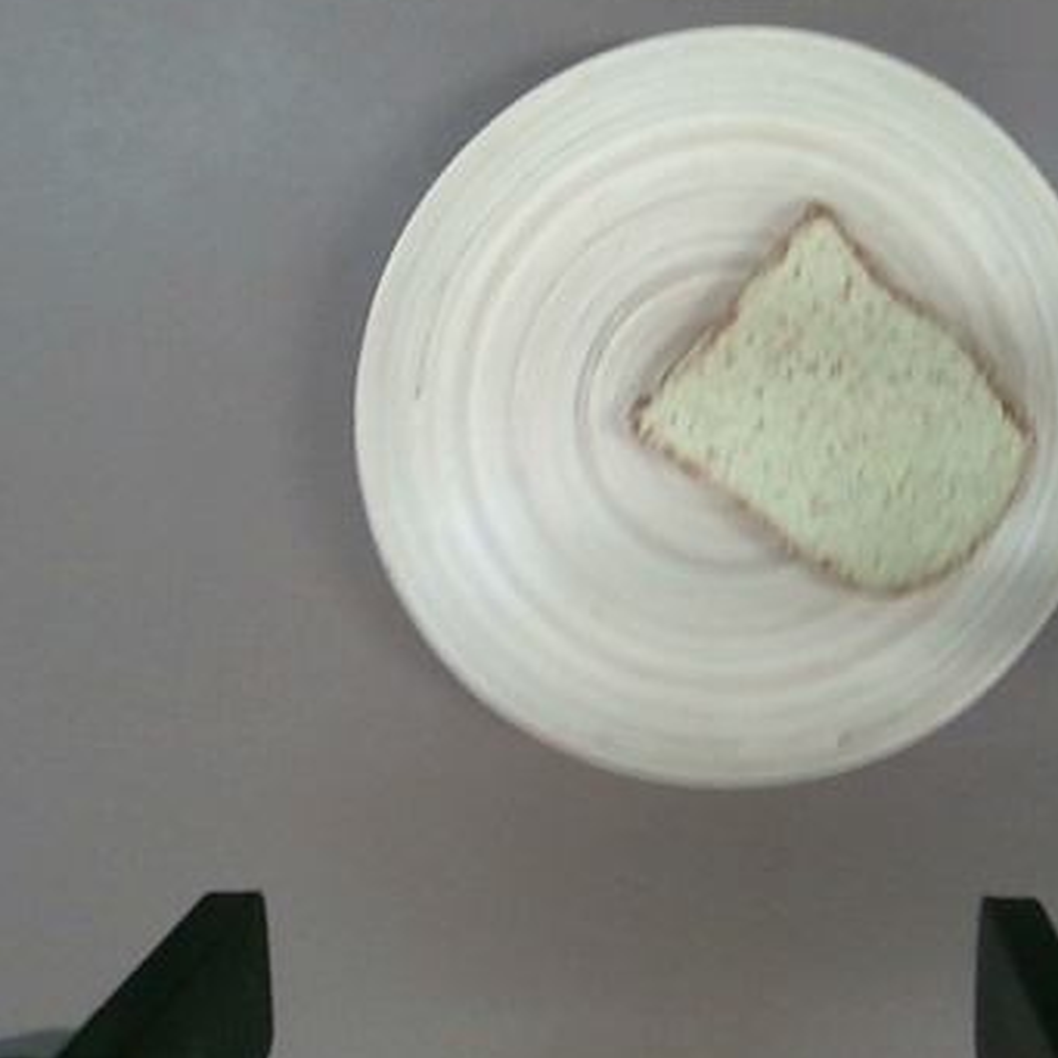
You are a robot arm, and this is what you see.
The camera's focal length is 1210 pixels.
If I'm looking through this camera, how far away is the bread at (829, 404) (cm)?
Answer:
48.8 cm.
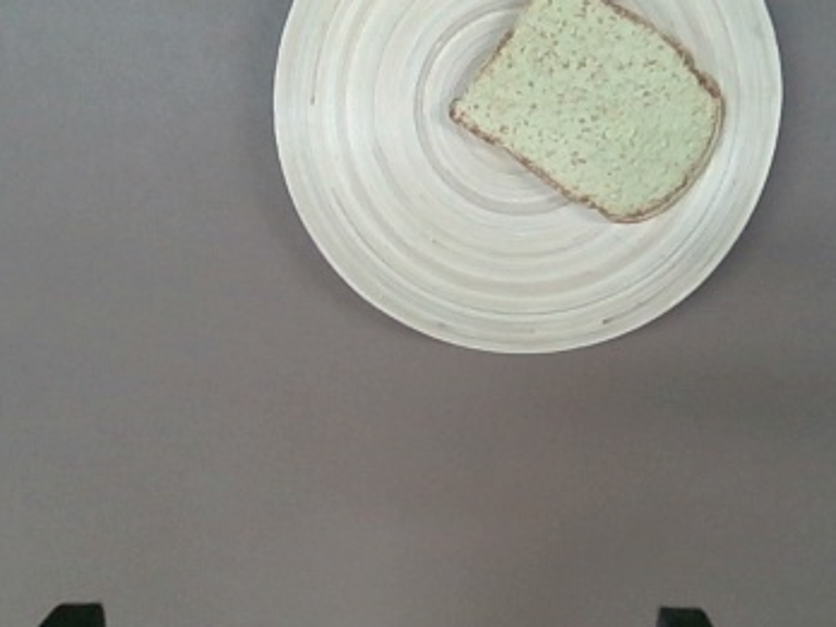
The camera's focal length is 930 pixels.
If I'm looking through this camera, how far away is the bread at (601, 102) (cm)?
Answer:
56.0 cm.
